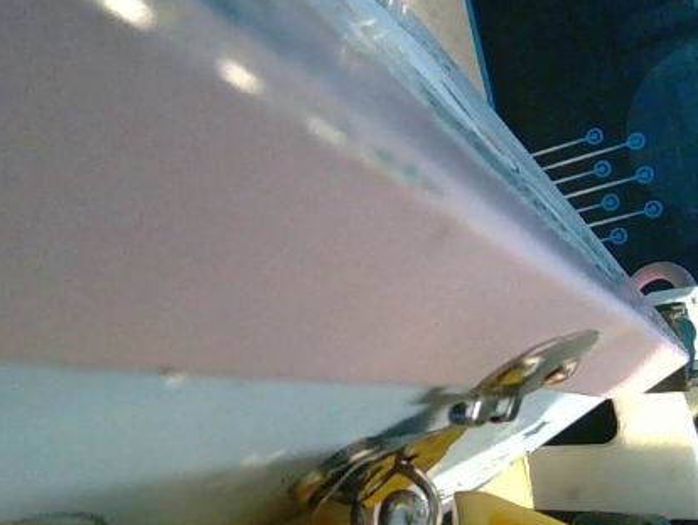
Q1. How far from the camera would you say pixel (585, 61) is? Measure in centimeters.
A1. Maybe 69.5 centimeters.

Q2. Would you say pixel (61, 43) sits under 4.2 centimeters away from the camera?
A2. Yes.

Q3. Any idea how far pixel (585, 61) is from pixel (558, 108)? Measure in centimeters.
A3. Roughly 5.6 centimeters.

